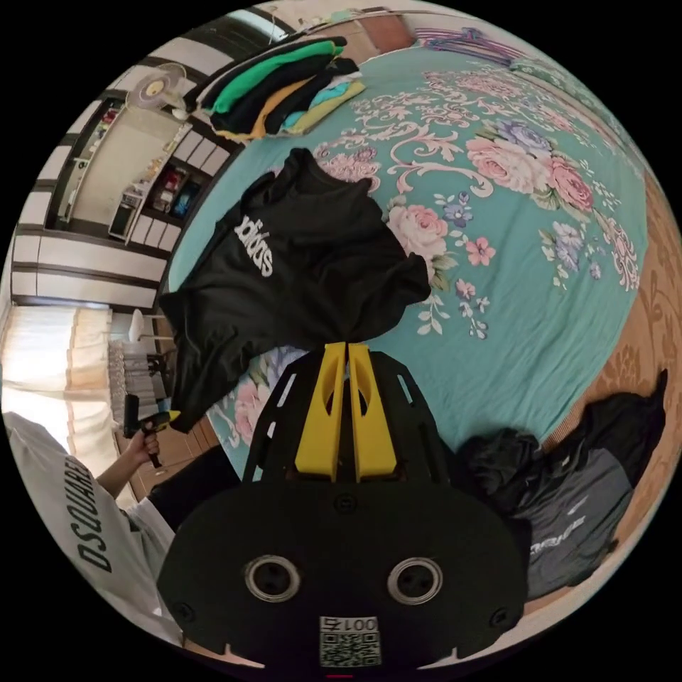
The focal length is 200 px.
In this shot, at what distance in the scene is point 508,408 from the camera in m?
0.209

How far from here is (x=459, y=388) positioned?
242 millimetres

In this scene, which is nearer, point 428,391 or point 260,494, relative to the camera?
point 260,494

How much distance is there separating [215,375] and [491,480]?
1.848 feet

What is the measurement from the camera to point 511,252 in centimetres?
20.3

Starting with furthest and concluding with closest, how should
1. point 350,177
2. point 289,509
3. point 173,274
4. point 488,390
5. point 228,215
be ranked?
point 173,274 > point 228,215 > point 350,177 > point 488,390 > point 289,509

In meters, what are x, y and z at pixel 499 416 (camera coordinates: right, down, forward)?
(0.217, 0.097, 0.214)

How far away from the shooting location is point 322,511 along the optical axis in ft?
0.137

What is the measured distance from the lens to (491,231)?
0.214 metres

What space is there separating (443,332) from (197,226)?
96.4 centimetres

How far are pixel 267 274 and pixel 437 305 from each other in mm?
320

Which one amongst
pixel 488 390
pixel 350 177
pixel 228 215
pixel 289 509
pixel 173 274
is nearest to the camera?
pixel 289 509

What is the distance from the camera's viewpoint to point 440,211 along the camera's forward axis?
246 mm

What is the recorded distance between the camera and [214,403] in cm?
43.8

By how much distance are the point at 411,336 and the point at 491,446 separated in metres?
0.190

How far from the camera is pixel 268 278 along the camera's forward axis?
37.1 centimetres

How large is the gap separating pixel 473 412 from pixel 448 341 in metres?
0.106

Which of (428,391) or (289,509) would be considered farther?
(428,391)

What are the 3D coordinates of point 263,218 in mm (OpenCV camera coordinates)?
(-188, -300, 391)

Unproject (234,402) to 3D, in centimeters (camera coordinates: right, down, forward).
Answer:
(-25.2, 13.1, 41.3)

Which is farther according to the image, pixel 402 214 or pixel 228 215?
pixel 228 215

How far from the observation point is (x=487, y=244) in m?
0.218

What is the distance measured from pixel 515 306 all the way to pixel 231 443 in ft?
2.053
